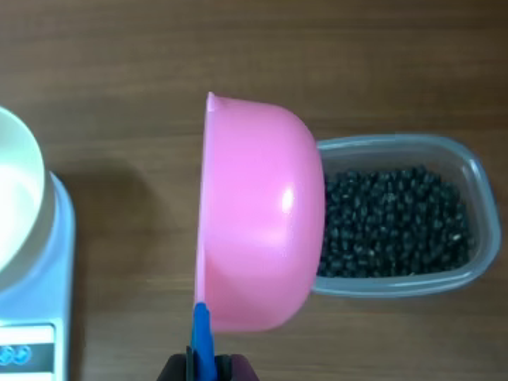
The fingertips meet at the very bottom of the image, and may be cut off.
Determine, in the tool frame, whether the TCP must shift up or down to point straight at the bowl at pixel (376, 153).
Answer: Down
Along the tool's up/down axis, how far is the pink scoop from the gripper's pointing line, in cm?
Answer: 2.1 cm up
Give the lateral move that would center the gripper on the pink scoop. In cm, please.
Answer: 1.0 cm right
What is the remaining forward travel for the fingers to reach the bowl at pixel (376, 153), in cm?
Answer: 27.5 cm
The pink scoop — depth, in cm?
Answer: 10.9 cm
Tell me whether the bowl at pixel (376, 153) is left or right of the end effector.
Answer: Right
